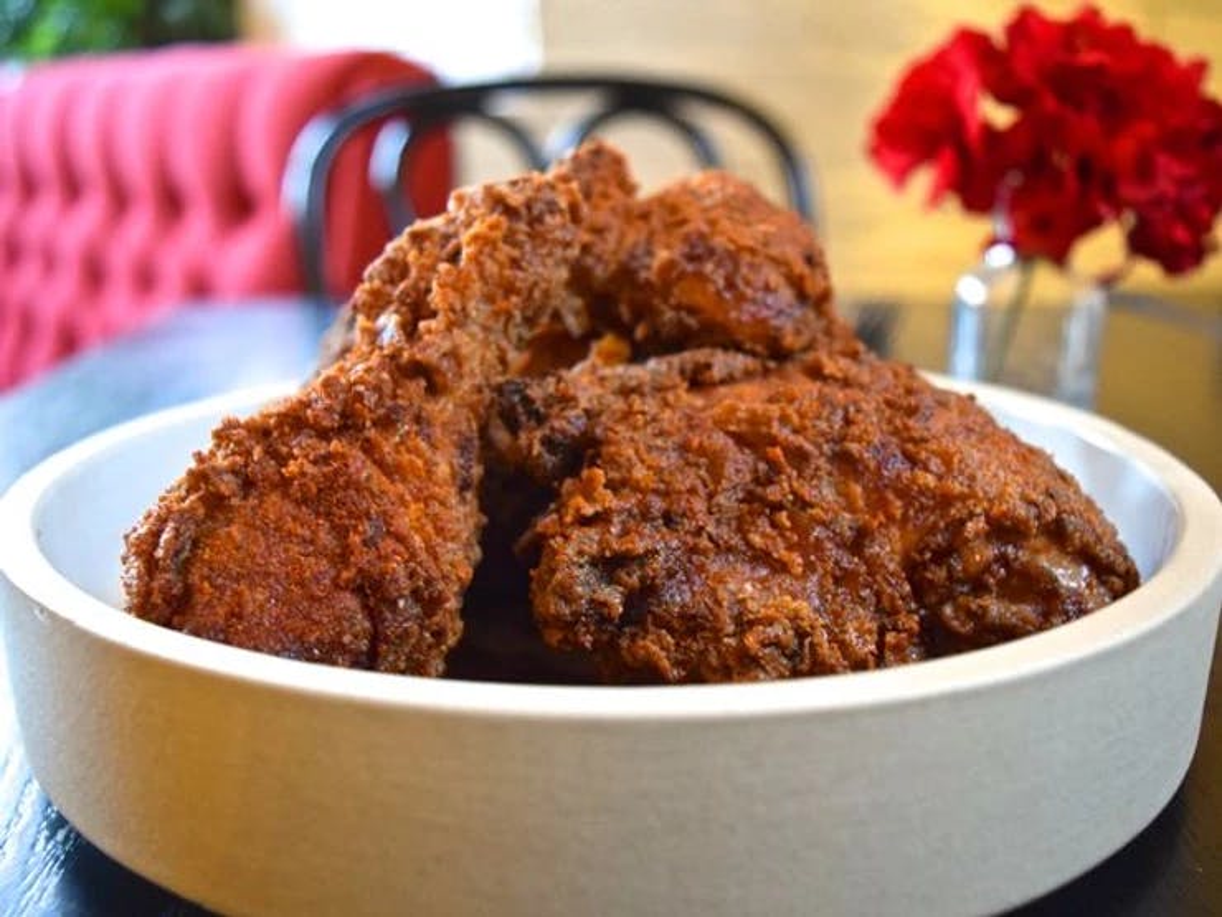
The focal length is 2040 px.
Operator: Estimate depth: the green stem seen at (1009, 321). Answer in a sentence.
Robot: From the lens, the green stem seen at (1009, 321) is about 886 mm away.
